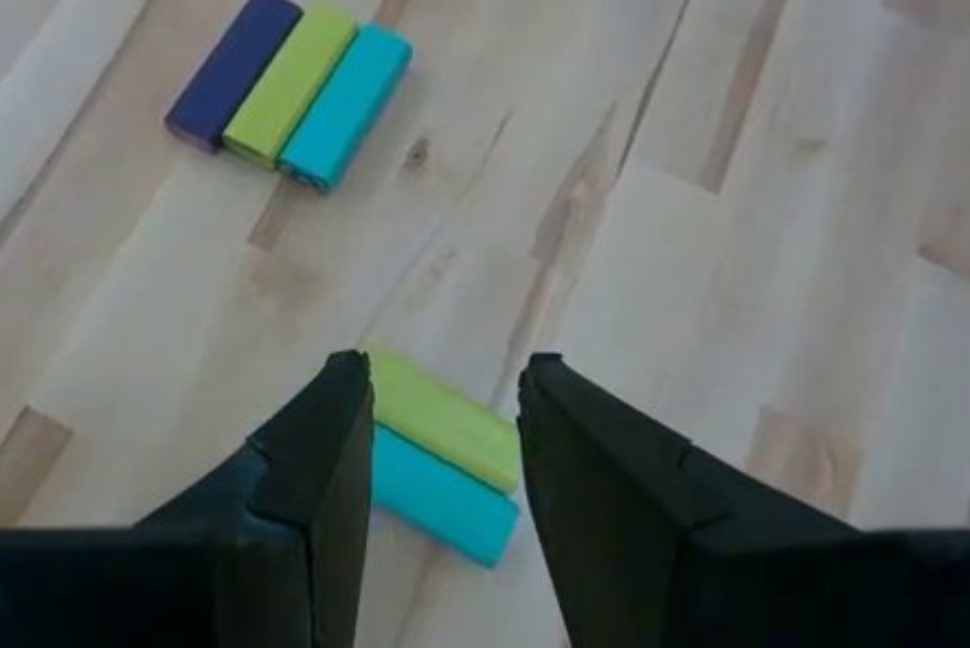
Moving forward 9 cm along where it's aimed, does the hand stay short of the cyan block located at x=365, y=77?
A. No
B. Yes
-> B
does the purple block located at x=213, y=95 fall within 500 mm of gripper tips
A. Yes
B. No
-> A
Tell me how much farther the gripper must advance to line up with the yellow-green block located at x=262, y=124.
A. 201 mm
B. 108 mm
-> A
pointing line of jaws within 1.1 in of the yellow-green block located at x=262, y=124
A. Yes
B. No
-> B
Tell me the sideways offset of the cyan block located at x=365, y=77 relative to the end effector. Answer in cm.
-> 1.9 cm left
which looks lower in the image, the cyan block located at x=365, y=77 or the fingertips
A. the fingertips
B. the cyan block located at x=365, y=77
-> A
